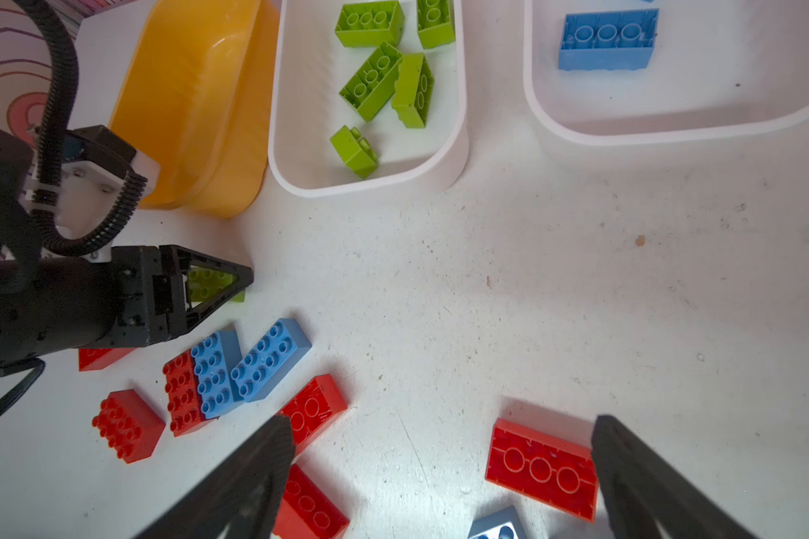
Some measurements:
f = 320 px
From the camera's view, to catch the lime green brick seen at 416,80 before it topples sideways into the red lego seen at 538,465, put the support on its right or left side?
right
If you slide a sheet of paper up over the printed photo from its bottom edge, which of the lime green brick seen at 416,80 or the light blue brick seen at 281,347 gets hidden first?
the light blue brick
If the wrist camera were aimed at the light blue brick seen at 281,347, which way should it pan to aim at the lime green brick seen at 416,80, left or right?
right
Someone faces the lens and wants the red lego seen at 538,465. Starting from the light blue brick seen at 281,347, which way should they reach, their right or left?
left
